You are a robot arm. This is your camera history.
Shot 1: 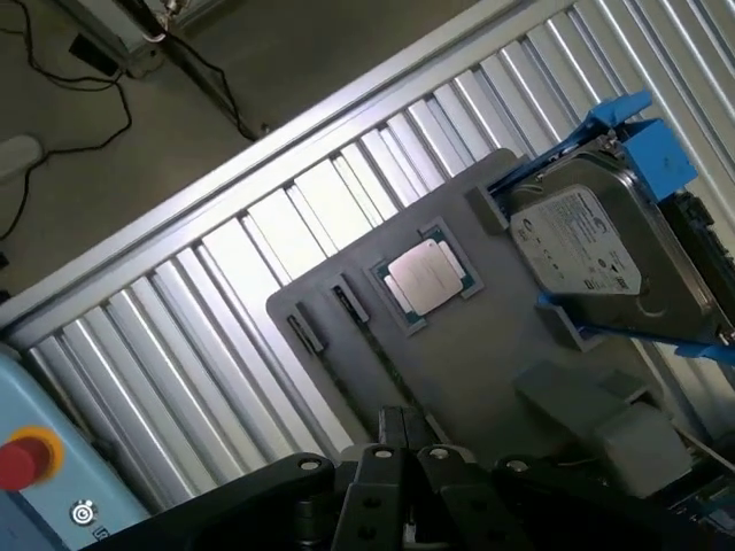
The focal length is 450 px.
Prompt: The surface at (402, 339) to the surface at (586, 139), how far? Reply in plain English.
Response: Straight-line distance, the surface at (402, 339) to the surface at (586, 139): 0.178 m.

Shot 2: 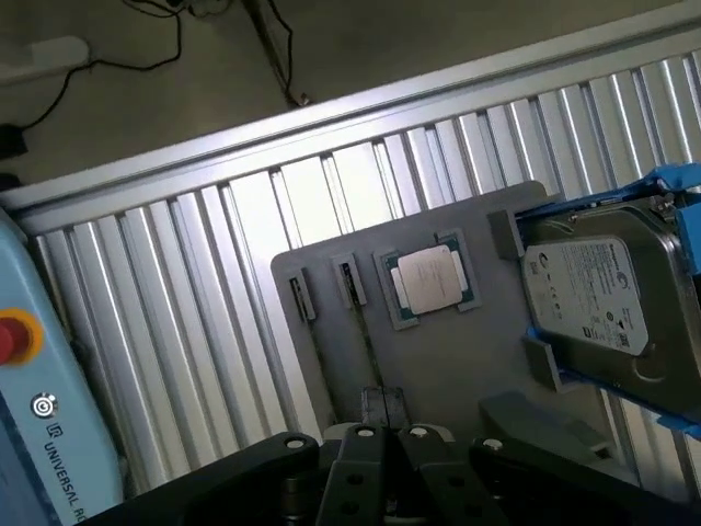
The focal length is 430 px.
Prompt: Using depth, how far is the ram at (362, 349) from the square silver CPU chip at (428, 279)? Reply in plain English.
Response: distance from the ram at (362, 349) to the square silver CPU chip at (428, 279) is roughly 0.069 m

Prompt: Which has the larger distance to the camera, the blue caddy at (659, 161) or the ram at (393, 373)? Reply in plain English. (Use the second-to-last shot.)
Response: Given the blue caddy at (659, 161) and the ram at (393, 373), the farther one from the lens is the ram.

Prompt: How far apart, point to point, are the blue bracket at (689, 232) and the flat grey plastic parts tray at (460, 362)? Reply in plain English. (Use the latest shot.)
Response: The actual distance between the blue bracket at (689, 232) and the flat grey plastic parts tray at (460, 362) is close to 0.181 m.

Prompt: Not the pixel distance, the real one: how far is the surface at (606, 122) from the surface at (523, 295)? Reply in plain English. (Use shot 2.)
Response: The 3D distance between the surface at (606, 122) and the surface at (523, 295) comes to 0.147 m.

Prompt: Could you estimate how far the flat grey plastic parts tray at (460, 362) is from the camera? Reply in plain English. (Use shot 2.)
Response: Looking through the camera, the flat grey plastic parts tray at (460, 362) is about 0.313 m away.

